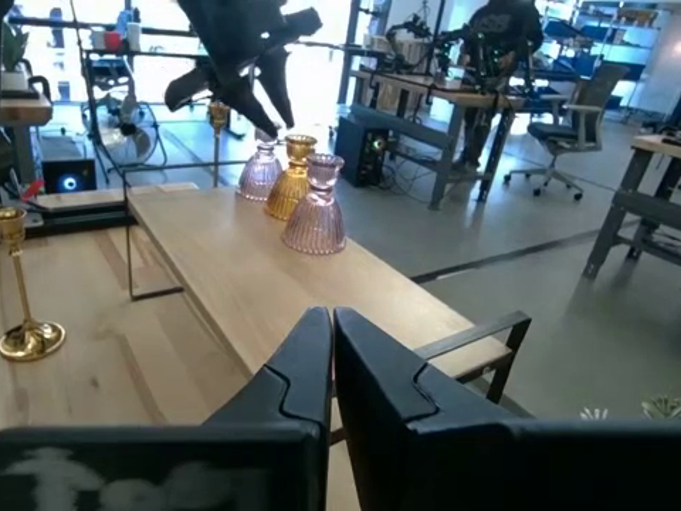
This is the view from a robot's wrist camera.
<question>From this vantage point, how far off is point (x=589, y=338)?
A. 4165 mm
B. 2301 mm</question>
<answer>B.</answer>
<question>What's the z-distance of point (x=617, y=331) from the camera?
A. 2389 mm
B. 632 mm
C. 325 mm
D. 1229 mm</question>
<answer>A.</answer>
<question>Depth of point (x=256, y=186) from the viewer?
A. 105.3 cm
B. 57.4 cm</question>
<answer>B.</answer>
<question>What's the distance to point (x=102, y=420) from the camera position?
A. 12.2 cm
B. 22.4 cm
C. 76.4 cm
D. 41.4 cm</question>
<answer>D.</answer>
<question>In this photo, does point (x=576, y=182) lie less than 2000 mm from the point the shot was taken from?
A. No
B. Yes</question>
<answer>A.</answer>
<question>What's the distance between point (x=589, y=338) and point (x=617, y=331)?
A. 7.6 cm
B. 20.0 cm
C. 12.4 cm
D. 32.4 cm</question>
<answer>B.</answer>
